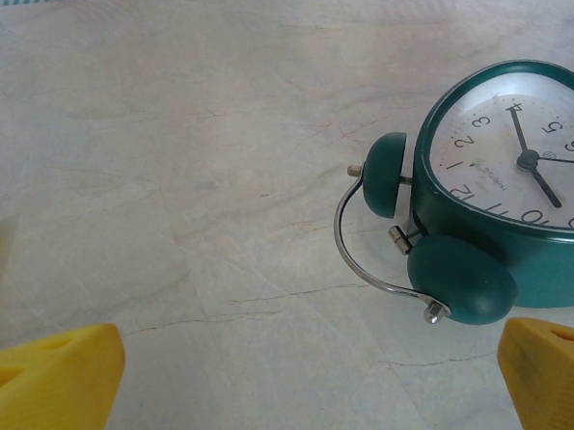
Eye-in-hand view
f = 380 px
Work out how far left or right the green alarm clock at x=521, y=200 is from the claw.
About 6.8 cm right, I think.
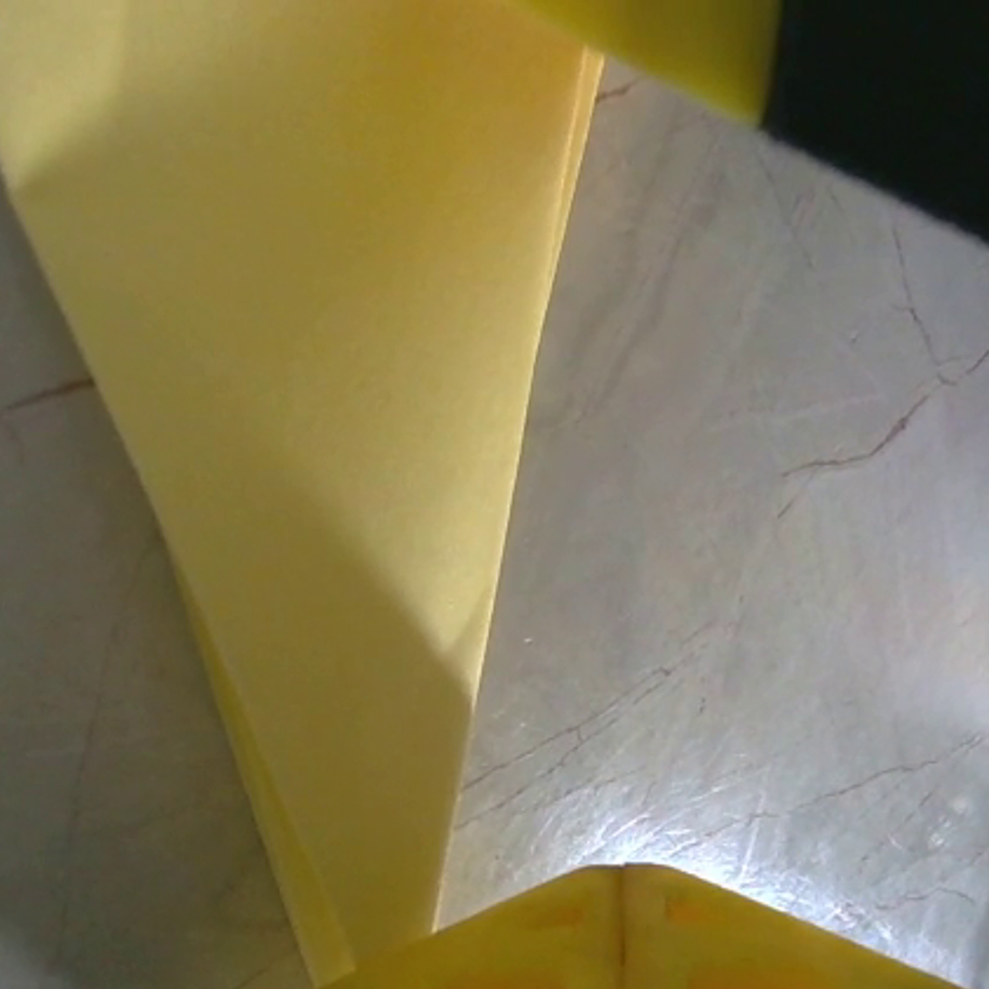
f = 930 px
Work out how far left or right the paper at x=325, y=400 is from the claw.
About 2.2 cm left, I think.
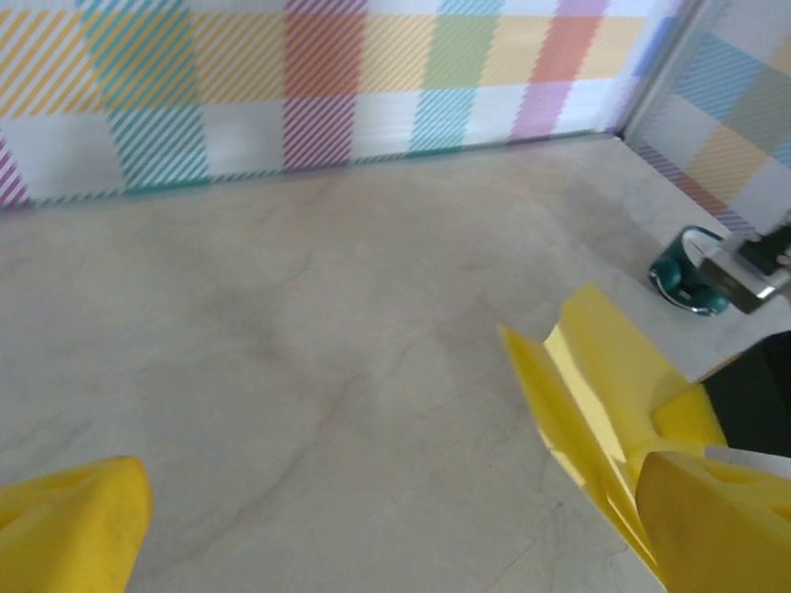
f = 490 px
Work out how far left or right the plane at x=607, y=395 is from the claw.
About 12.9 cm right, I think.
